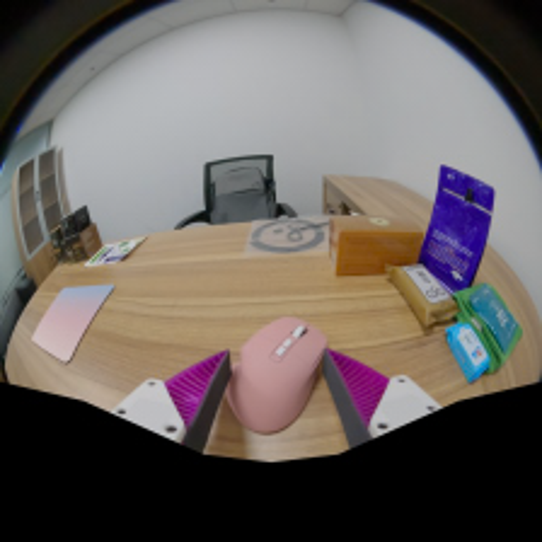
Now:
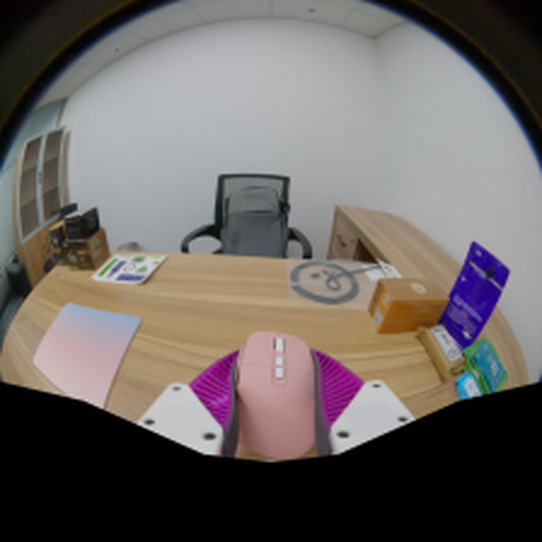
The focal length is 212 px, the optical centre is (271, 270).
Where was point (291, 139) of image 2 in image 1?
[272, 120]
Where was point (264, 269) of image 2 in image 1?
[229, 232]
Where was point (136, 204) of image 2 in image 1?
[134, 205]
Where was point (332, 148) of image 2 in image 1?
[315, 123]
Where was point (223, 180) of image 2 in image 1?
[209, 167]
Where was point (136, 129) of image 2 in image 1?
[125, 135]
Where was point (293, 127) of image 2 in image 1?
[273, 108]
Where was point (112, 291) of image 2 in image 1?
[98, 271]
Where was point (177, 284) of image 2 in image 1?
[150, 255]
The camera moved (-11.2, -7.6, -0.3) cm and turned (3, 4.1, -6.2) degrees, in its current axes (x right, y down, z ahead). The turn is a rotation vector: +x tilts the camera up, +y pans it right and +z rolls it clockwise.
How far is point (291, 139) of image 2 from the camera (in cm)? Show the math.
In image 1: (272, 120)
Lens distortion: too large to triangulate
Estimated depth ≈ 131.7 cm
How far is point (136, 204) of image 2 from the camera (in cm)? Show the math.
In image 1: (134, 205)
Lens distortion: too large to triangulate
Estimated depth ≈ 157.1 cm
